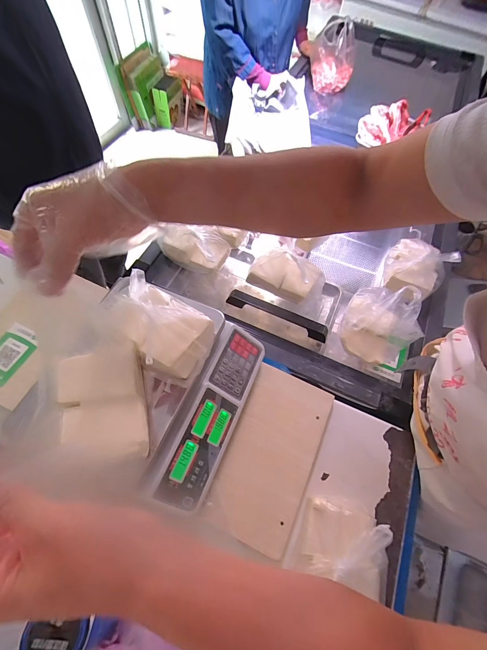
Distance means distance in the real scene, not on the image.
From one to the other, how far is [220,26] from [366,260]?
1.044 meters

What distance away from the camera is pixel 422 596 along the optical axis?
3.619 feet

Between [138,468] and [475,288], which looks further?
[475,288]

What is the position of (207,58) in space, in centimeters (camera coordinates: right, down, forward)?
(-14.6, -108.7, 121.6)

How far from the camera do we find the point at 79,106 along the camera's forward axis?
81.6 cm

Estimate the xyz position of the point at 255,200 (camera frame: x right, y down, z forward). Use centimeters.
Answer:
(1.4, -13.6, 32.1)

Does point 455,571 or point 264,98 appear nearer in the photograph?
point 455,571

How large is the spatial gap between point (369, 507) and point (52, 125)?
108.8cm

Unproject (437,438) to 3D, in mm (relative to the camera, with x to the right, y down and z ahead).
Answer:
(290, 170, 420)

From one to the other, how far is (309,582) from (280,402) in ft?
1.091

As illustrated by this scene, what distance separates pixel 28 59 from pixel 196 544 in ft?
3.096

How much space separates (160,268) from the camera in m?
0.810

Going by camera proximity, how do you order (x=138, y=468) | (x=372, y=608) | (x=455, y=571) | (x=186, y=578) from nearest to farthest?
(x=186, y=578)
(x=372, y=608)
(x=138, y=468)
(x=455, y=571)

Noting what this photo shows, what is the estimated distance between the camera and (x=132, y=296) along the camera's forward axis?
0.442 m

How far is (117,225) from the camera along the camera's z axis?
27.3 cm

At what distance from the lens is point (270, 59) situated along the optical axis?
129.3 cm

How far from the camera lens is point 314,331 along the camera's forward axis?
70.7 centimetres

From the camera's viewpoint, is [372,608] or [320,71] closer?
[372,608]

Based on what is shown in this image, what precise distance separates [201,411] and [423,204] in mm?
418

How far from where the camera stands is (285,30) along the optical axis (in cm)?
140.1

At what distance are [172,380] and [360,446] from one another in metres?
0.386

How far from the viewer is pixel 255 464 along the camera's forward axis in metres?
0.512

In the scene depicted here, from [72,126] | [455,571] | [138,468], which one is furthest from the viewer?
[455,571]
